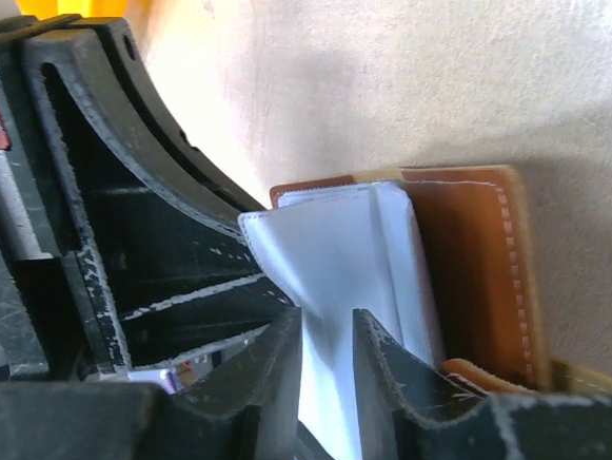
Q: Tell me the distance from the camera to the spot at pixel (306,110).
A: Around 19.4 centimeters.
Q: Of the spot at pixel (369,418) and the spot at pixel (561,299), which is a longer way from the camera?
A: The spot at pixel (561,299) is more distant.
Q: How much distance lies between the spot at pixel (575,155) and the spot at pixel (209,189), point to point?
A: 10.6 centimeters
Q: The spot at pixel (209,189) is less than 20 centimeters from camera, true?
A: yes
